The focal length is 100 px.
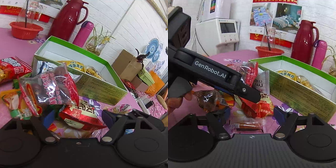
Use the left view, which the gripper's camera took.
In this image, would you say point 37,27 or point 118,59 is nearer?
point 37,27

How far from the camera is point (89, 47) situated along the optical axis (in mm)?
601

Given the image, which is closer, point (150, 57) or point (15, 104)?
point (15, 104)

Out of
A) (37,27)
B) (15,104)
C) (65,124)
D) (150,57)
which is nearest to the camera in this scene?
(15,104)

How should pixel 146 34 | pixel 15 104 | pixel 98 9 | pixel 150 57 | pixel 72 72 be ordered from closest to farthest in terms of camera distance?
pixel 15 104
pixel 72 72
pixel 98 9
pixel 146 34
pixel 150 57

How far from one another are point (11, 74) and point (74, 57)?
28.4cm

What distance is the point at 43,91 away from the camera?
11.6 cm

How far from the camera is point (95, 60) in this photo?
16.41 inches

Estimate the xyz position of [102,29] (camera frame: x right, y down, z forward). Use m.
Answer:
(0.139, -0.405, 0.628)

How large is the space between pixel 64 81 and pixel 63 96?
21mm

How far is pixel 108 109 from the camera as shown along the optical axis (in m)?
0.274

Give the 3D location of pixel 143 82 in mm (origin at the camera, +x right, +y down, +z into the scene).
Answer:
(694, -23, 957)

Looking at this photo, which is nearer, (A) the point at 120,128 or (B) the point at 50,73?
(A) the point at 120,128

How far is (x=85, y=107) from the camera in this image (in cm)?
14.5

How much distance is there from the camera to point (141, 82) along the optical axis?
0.885 metres

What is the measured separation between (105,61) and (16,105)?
0.391 meters

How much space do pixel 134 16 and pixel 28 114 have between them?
3.107 ft

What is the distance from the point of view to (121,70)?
824 mm

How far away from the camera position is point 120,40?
73.7 centimetres

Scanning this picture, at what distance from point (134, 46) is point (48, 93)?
0.991 metres

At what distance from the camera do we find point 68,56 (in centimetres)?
38.8

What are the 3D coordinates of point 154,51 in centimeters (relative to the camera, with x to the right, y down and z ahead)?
(94.1, -44.8, 98.0)

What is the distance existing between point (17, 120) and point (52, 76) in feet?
0.236
